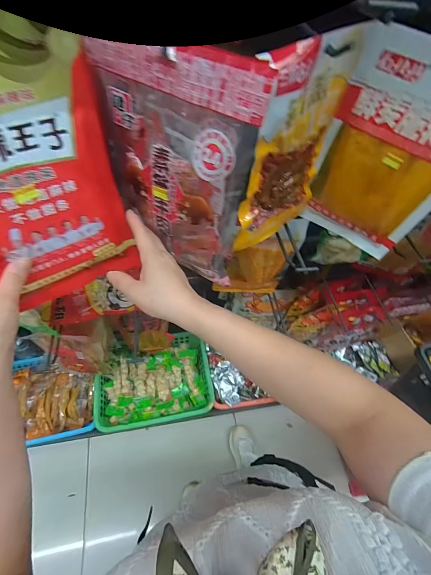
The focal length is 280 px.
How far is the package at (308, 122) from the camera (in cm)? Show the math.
Edge pixels: (320, 35), (245, 249)
Physical span ≈ 28.3 cm
Span in the image = sqrt((320 - 245)^2 + (249 - 35)^2) = 227 px
Distance from the camera = focal length * physical span / span in the image = 280 * 28.3 / 227 = 34.9 cm
